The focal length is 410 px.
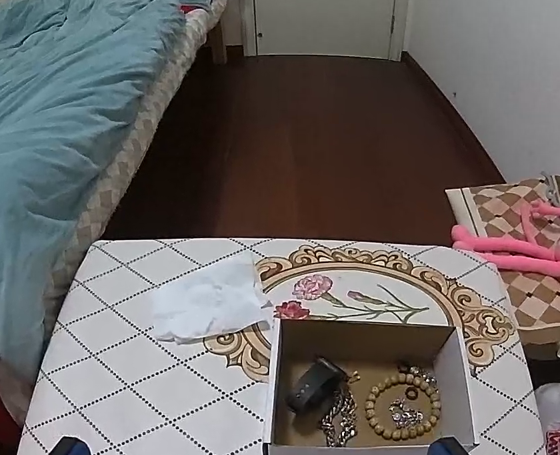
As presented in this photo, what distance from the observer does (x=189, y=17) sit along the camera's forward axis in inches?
54.65

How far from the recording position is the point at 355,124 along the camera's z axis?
167.3cm

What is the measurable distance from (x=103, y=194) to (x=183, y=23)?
35.53 inches

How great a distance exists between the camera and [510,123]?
1.23 metres

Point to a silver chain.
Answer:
[340,418]

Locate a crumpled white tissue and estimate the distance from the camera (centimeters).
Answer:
[211, 302], 44.8 centimeters

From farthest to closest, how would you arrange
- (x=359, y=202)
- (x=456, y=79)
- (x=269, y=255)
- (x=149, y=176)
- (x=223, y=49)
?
(x=223, y=49) → (x=456, y=79) → (x=149, y=176) → (x=359, y=202) → (x=269, y=255)

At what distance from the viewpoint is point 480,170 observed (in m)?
1.48

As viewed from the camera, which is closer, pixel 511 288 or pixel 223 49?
pixel 511 288

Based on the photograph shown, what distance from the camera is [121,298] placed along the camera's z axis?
462 millimetres

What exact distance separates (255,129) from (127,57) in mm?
852

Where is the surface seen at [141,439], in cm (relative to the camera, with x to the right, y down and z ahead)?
(-13.3, 19.8, 33.5)

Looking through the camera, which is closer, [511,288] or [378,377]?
[378,377]

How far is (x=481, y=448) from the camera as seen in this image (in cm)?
32.8

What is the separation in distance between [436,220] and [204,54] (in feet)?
5.69

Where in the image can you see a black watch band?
(309,387)

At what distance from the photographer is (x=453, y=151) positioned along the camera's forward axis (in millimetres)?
1567

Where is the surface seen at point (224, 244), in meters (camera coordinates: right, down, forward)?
(-0.072, 0.021, 0.527)

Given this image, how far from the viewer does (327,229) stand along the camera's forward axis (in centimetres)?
120.0

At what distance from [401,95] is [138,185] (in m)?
1.35
